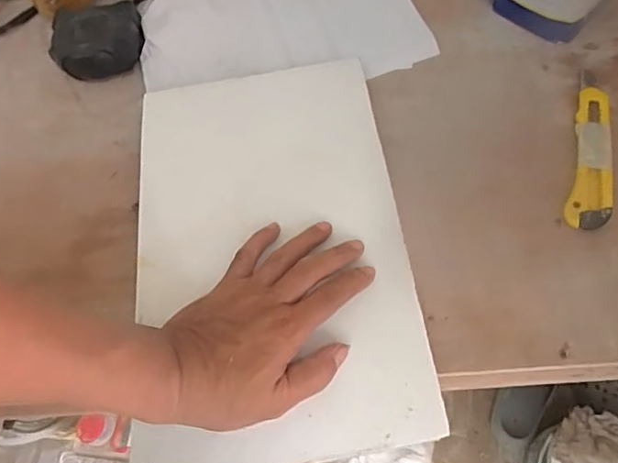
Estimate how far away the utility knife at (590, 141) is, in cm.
47.1
